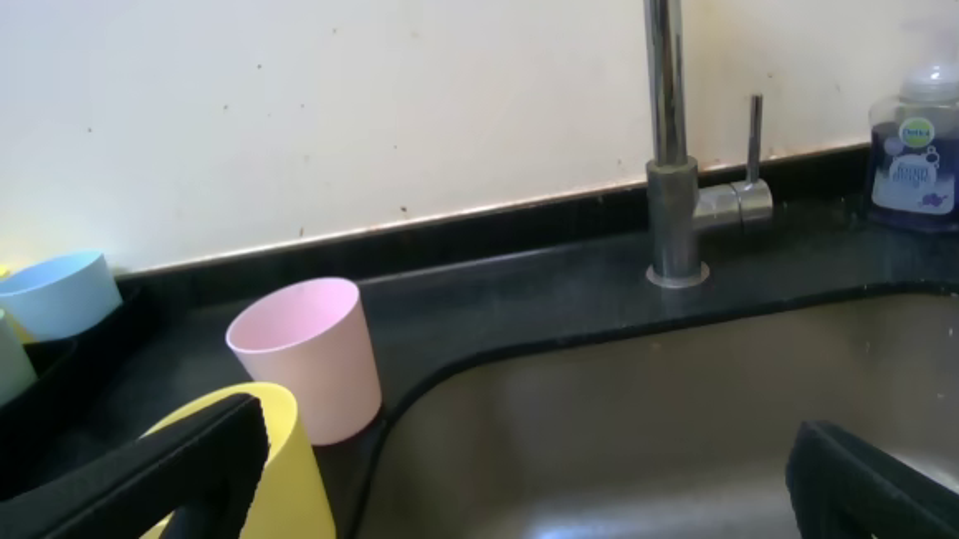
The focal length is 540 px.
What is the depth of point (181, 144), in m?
0.465
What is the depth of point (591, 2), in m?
0.429
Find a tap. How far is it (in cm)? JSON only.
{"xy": [665, 128], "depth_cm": 38.2}
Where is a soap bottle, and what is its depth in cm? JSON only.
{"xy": [931, 134], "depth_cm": 39.3}
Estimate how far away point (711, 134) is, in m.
0.479
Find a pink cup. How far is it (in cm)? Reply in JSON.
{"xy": [303, 357], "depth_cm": 29.1}
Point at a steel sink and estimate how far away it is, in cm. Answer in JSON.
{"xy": [695, 424], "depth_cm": 39.0}
